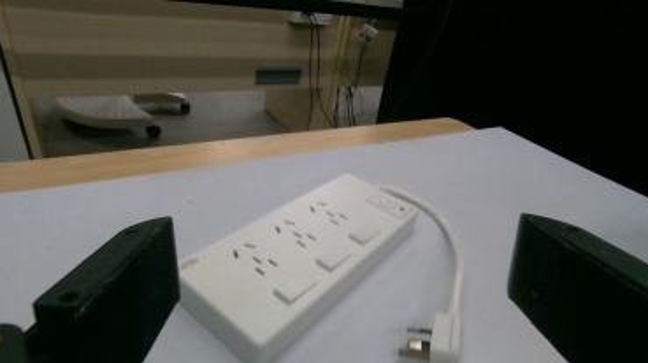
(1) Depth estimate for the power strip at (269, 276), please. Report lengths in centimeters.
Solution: around 25.7 cm
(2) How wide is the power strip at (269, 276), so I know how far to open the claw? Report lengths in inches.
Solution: around 3.5 in
